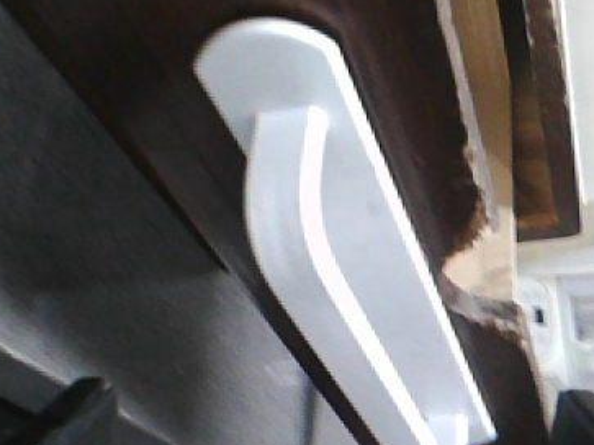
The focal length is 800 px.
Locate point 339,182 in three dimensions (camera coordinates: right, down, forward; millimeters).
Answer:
(9, -9, 174)

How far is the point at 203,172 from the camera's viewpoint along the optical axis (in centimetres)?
18.2

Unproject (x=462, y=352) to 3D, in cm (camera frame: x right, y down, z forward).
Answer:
(5.1, 4.0, 24.5)

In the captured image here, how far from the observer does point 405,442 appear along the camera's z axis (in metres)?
0.213

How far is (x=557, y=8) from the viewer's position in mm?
296

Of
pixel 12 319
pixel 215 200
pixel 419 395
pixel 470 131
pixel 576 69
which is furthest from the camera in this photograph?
pixel 576 69

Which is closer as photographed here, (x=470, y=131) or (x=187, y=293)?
(x=470, y=131)

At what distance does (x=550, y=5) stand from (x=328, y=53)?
0.176 meters

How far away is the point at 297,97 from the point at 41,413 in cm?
8.1

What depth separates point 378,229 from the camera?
18.7cm

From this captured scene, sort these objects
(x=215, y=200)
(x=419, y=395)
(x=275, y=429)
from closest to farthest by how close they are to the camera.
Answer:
(x=215, y=200) → (x=419, y=395) → (x=275, y=429)

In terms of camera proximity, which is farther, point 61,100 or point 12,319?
point 61,100

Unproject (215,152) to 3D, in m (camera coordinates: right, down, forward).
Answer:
(-0.018, -0.015, 0.176)

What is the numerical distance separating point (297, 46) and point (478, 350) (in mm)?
133

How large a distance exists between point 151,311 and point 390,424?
0.707ft

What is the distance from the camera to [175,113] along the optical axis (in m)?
0.168

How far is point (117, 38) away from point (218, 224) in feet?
0.189

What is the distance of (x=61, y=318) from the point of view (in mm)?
333

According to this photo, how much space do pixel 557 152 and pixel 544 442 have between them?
13.2cm

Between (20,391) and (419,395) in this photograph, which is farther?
(20,391)

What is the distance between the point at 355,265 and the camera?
7.84 inches

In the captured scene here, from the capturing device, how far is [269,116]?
160mm

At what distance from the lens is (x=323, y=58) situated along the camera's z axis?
147mm
